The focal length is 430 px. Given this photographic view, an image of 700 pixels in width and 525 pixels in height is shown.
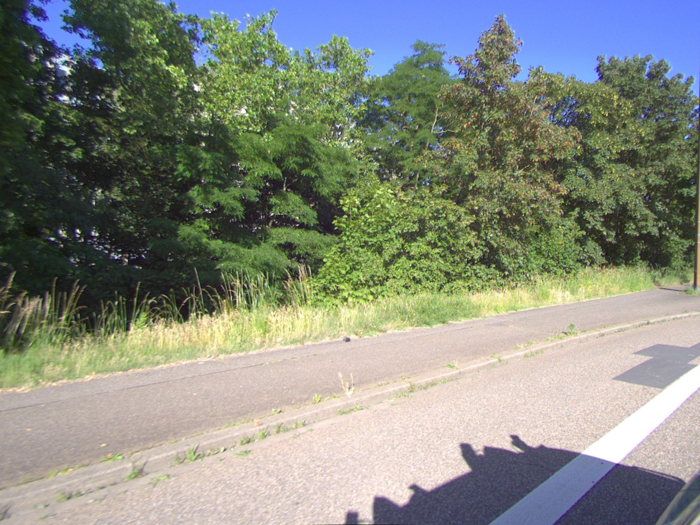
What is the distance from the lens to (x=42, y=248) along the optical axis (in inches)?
500

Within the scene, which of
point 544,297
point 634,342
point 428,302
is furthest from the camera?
point 544,297

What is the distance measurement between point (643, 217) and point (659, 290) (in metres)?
6.40

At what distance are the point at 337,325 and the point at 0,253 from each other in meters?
11.0

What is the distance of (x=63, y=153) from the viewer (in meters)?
15.4

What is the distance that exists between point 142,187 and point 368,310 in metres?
13.4

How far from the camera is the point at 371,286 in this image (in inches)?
472

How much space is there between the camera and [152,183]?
18.1 m

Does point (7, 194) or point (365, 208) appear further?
point (7, 194)

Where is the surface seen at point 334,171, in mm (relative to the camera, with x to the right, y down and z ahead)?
(-710, -4267, 21180)

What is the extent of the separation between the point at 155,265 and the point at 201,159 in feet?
15.9

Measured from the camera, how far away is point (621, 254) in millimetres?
26008

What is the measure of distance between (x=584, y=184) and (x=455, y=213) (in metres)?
12.6

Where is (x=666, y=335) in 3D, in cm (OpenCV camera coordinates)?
(644, 144, 869)

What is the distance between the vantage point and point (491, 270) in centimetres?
1531

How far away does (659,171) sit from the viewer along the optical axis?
73.1 feet

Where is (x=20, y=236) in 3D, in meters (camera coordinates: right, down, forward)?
(-10.23, -0.78, 13.79)

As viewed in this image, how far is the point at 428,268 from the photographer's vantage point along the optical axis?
12.8 metres

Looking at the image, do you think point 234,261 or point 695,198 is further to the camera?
point 695,198

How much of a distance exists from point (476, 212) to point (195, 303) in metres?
10.4

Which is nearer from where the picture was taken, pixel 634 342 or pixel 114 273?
pixel 634 342

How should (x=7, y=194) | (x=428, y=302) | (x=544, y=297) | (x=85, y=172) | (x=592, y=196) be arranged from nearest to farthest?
(x=428, y=302) → (x=544, y=297) → (x=7, y=194) → (x=85, y=172) → (x=592, y=196)

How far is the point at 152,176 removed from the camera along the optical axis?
20888 millimetres
